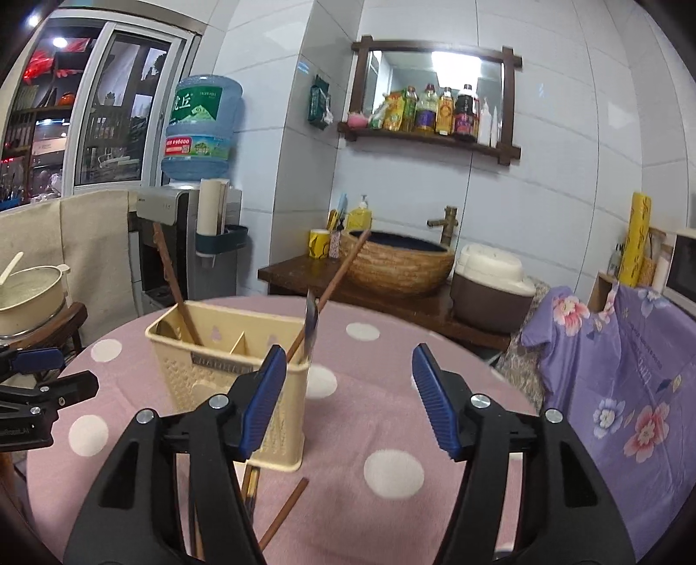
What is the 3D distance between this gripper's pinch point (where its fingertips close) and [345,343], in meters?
0.38

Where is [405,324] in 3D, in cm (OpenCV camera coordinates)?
(13.1, 10.1, 61.0)

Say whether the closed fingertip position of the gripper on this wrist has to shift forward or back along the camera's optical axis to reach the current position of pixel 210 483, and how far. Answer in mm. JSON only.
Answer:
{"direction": "back", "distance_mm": 87}

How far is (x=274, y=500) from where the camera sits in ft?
0.61

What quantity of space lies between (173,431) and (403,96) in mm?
1169

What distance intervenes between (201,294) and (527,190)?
4.277 feet

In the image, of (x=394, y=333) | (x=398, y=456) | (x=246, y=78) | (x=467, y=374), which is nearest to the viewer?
(x=398, y=456)

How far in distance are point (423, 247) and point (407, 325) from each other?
0.45 metres

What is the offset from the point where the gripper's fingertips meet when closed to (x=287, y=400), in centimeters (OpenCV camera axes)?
(-4.8, 5.6, 5.9)

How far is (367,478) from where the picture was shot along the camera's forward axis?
230mm

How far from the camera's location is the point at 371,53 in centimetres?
91.6

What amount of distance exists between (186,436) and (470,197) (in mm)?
1121

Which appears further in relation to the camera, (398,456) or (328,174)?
(328,174)

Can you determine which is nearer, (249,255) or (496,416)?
(496,416)

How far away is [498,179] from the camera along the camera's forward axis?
897mm

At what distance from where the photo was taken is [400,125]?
91.5cm

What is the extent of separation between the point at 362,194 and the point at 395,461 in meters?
1.06

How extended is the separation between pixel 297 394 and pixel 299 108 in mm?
938

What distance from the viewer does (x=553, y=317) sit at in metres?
0.54

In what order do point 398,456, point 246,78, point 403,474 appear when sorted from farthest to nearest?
point 246,78 → point 398,456 → point 403,474

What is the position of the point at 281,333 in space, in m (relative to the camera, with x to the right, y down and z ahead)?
(-0.063, 0.049, 0.242)

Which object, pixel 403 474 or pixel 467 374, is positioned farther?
pixel 467 374

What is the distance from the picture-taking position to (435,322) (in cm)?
65.5

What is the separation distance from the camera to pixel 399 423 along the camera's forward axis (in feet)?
1.04

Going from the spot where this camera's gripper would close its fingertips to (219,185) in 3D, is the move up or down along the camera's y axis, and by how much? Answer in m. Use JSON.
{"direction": "up", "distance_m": 0.312}

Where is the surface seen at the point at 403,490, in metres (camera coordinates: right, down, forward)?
(0.058, 0.224, 0.216)

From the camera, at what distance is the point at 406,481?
0.751 ft
